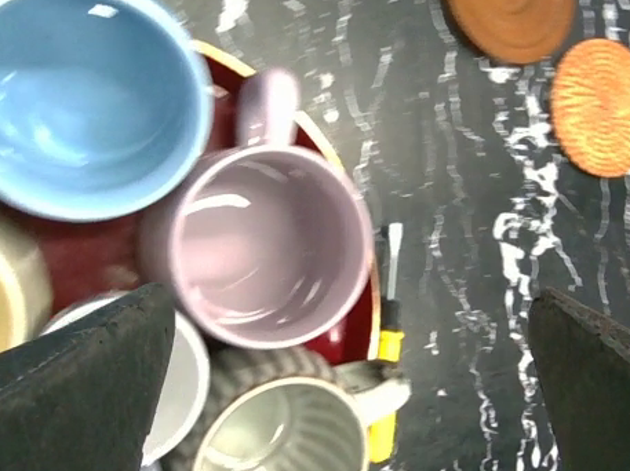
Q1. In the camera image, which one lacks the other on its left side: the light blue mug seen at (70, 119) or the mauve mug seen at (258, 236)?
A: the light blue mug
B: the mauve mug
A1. A

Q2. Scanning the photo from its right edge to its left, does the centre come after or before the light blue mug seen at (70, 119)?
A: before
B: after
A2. A

